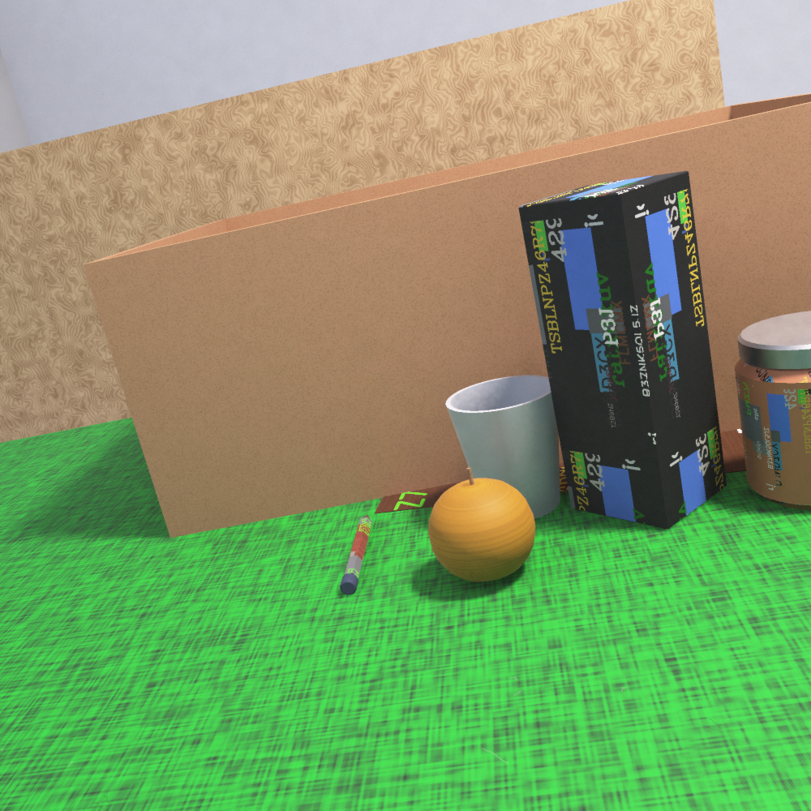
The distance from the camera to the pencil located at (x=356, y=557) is 55.0 centimetres.
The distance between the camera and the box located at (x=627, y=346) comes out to 49.0 centimetres.
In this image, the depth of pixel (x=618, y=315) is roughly 48.7 centimetres.
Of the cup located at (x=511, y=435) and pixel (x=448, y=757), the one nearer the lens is pixel (x=448, y=757).
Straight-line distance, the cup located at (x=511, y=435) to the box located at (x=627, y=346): 9.5 centimetres.
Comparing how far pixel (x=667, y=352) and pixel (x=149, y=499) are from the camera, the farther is pixel (x=149, y=499).
